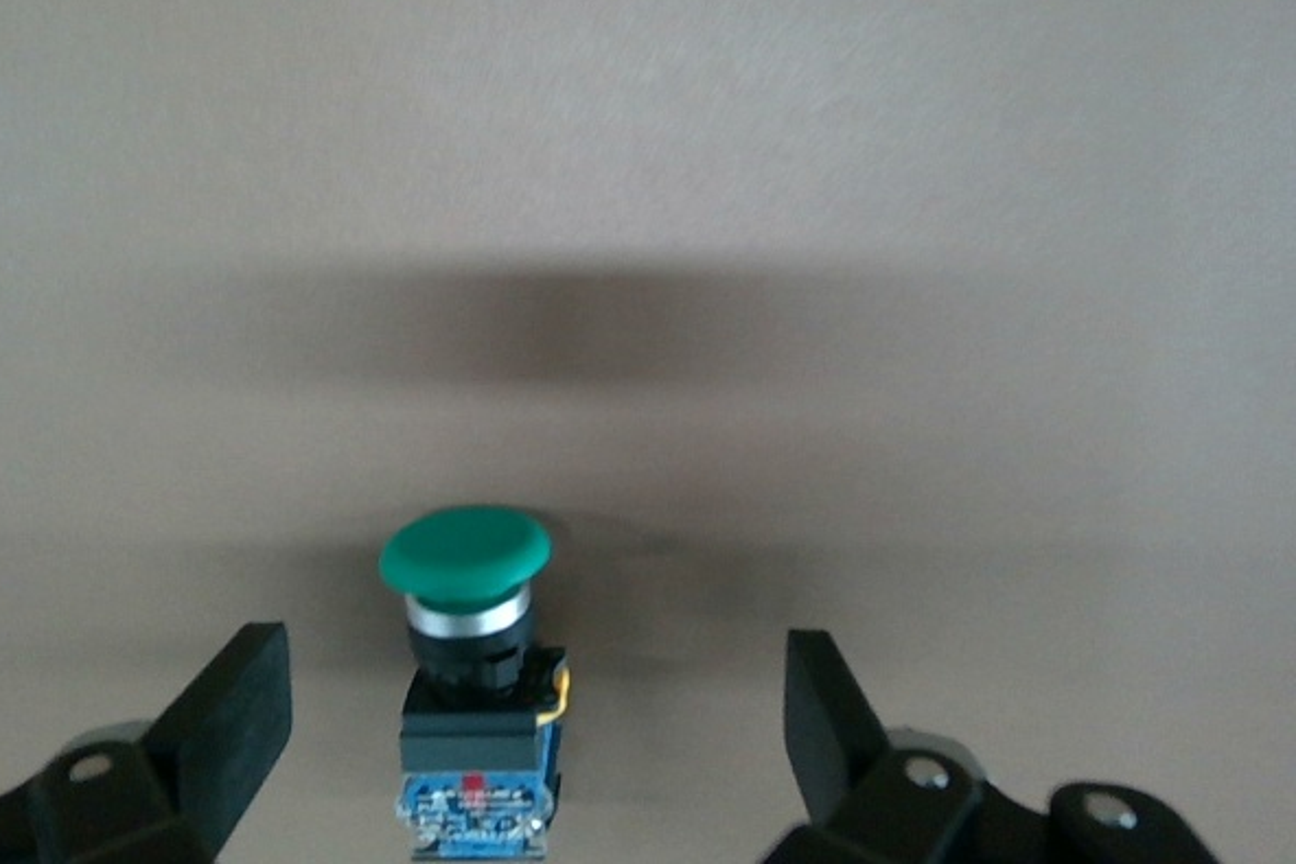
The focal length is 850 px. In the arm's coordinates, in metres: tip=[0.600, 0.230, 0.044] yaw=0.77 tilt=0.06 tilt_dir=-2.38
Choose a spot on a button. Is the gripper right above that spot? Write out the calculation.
Button: at (469, 655)
Spot straight below the gripper: (568, 554)
Gap right in the picture ≈ -0.020 m
Gap up in the picture ≈ -0.012 m
Picture right, in the arm's axes = (cos(yaw), sin(yaw)) = (cos(0.77), sin(0.77)) = (0.718, 0.696)
Picture up, in the arm's axes = (-sin(yaw), cos(yaw)) = (-0.696, 0.718)
Move = gap right × picture right + gap up × picture up = -0.020 × (0.718, 0.696) + (-0.012) × (-0.696, 0.718) = (-0.006, -0.023) m
New position = tip + move = (0.600, 0.230) + (-0.006, -0.023) = (0.594, 0.207) m
Distance to move = √((-0.006)² + (-0.023)²) = 0.024 m
Lined up (within 0.02 m)? 0.024 ≥ 0.02, so no
